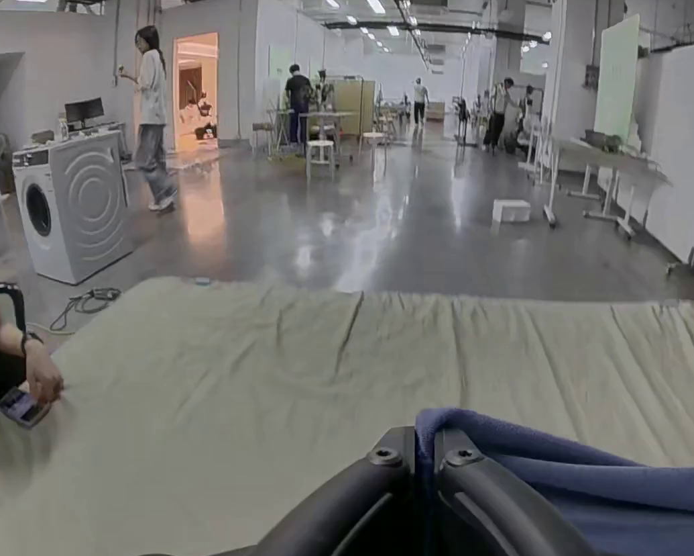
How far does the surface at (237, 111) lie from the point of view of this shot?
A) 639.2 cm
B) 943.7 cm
A
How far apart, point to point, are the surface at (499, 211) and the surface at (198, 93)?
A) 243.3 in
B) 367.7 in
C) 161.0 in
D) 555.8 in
A
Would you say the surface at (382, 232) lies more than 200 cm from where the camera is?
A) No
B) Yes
B
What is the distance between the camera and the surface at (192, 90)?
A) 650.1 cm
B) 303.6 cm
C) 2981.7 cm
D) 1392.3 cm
A
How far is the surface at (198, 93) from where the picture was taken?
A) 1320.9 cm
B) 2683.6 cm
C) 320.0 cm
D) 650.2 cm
D
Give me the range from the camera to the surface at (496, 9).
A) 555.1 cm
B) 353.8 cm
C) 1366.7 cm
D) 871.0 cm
A
